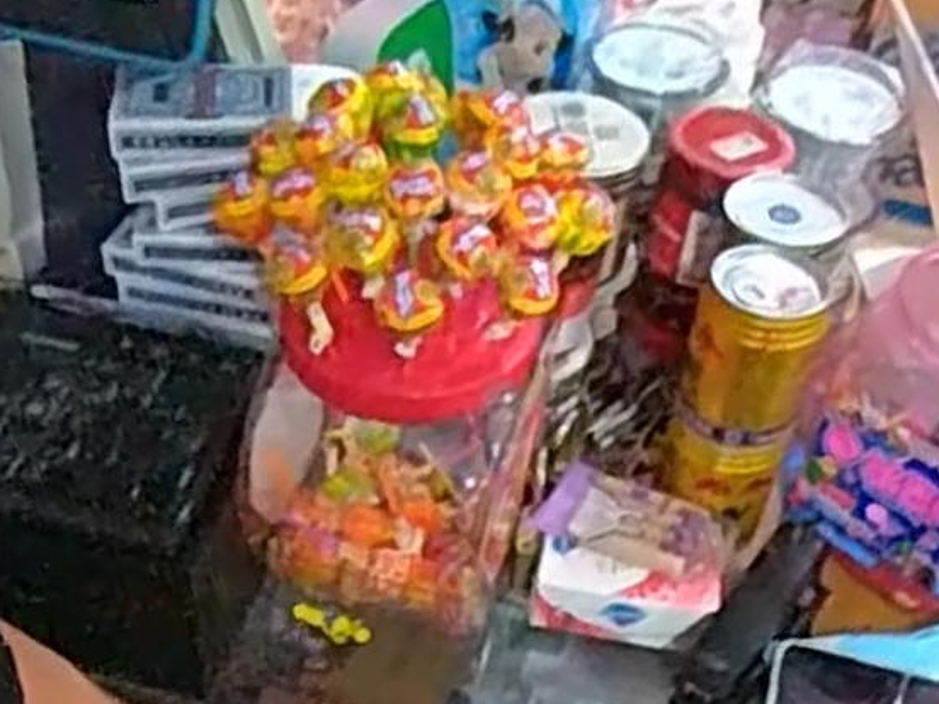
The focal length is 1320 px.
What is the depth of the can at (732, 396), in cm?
70.2
